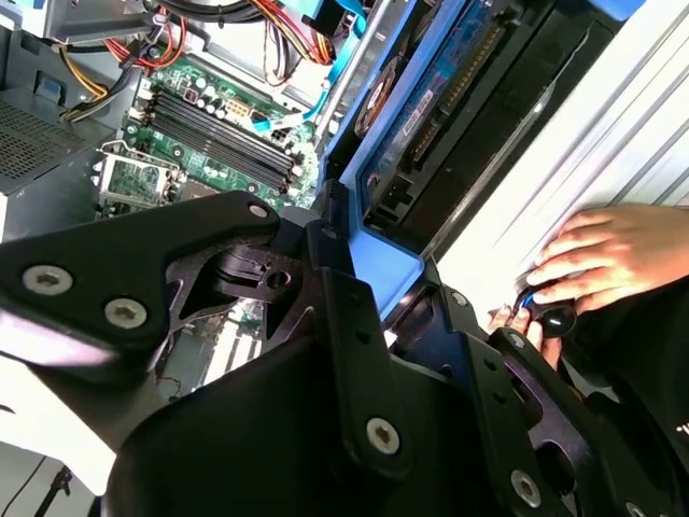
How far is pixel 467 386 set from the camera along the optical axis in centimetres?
8.9

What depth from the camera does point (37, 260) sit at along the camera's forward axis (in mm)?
66

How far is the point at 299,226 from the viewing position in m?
0.123

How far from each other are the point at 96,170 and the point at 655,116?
1.686 ft

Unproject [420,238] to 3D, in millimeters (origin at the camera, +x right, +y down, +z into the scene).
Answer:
(25, -6, 139)

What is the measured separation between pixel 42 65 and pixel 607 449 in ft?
1.542

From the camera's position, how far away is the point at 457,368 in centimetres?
9.7

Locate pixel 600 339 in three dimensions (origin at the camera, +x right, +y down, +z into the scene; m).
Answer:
(0.333, 0.108, 0.546)

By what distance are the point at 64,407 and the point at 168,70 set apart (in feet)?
1.197

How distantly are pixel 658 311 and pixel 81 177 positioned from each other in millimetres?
633

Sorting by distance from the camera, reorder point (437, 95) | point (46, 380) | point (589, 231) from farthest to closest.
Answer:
point (589, 231)
point (437, 95)
point (46, 380)

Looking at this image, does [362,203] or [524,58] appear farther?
[362,203]

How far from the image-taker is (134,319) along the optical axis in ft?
0.218

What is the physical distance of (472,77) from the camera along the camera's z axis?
117mm

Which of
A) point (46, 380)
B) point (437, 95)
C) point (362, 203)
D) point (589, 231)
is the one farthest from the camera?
point (589, 231)

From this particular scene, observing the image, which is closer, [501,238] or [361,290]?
[361,290]

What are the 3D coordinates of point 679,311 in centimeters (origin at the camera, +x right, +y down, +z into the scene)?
(38.5, 6.4, 48.2)

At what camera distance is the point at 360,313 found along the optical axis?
8.9cm

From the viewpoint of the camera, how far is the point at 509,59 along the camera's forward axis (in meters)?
0.113

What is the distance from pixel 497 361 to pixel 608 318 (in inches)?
20.71

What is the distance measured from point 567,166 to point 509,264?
120 mm

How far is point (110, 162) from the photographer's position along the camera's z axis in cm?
37.7

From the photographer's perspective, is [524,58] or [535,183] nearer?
[524,58]
